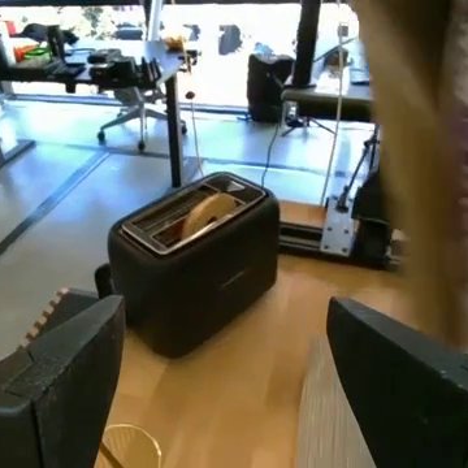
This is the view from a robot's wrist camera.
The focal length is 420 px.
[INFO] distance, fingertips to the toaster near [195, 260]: 402 mm
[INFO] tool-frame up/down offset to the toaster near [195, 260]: 144 mm down
